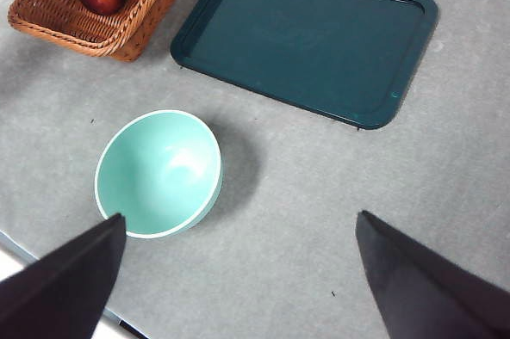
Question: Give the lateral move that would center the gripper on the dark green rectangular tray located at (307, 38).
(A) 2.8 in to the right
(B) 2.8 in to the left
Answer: A

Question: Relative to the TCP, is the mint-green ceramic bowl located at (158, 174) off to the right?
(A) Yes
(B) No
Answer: B

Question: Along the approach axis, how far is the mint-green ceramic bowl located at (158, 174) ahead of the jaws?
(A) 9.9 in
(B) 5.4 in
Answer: A

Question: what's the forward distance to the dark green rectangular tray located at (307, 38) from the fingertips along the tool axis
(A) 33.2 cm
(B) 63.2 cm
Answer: A

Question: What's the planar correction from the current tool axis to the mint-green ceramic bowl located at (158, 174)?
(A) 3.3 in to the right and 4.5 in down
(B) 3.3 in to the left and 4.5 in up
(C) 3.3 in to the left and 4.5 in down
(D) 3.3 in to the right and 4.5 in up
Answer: C

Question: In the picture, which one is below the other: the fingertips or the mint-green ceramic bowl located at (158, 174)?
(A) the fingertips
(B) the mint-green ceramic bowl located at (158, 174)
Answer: A

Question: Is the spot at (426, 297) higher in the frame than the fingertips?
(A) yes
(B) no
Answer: B

